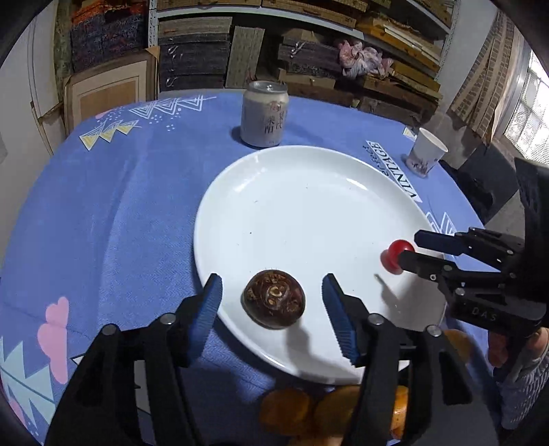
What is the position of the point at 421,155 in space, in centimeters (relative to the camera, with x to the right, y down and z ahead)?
(29.4, -13.8, 31.8)

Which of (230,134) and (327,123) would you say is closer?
(230,134)

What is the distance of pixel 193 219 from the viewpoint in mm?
201

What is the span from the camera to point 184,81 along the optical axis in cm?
92.7

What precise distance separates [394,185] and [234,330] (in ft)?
0.84

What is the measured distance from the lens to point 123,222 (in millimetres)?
183

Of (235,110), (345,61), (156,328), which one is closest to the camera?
(156,328)

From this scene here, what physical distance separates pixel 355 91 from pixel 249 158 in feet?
4.21

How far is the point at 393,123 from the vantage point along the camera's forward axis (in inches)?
19.58

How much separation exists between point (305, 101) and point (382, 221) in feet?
1.21

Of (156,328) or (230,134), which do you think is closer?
(156,328)

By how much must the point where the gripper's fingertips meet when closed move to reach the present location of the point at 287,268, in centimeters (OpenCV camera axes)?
(1.4, 0.2, 4.8)

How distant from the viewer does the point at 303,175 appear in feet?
0.83

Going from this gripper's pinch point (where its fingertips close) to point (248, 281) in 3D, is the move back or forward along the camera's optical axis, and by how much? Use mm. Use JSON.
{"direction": "forward", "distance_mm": 31}

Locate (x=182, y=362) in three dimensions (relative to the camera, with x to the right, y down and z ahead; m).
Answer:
(-0.033, 0.051, 0.062)

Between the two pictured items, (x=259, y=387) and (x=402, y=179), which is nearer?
(x=259, y=387)

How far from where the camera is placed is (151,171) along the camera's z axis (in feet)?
0.77

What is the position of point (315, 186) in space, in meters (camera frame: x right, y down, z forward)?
(0.054, -0.049, 0.250)

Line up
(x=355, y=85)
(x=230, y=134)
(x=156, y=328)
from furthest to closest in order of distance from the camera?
(x=355, y=85), (x=230, y=134), (x=156, y=328)

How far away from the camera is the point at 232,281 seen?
0.501 feet

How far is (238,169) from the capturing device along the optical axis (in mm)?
209

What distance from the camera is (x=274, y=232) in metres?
0.20

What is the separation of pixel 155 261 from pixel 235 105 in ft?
1.10

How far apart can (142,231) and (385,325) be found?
8.27 inches

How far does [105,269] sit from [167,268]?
0.219 feet

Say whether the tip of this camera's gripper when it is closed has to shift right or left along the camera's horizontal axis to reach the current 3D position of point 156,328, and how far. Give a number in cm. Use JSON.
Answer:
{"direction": "left", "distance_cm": 4.6}

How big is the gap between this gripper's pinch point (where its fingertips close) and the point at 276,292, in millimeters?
12
